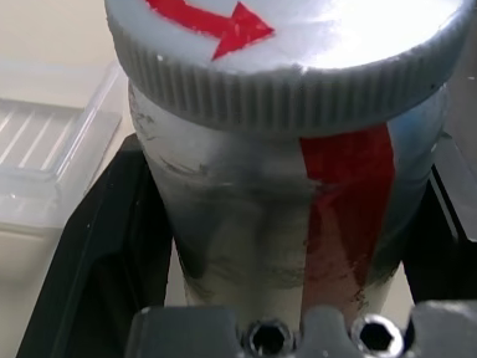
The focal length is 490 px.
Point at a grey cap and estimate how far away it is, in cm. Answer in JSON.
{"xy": [285, 14], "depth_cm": 7.2}
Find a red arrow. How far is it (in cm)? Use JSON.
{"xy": [237, 30], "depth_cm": 6.9}
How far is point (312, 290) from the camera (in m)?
0.10
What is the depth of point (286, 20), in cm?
7.1
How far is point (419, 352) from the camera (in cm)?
6.4
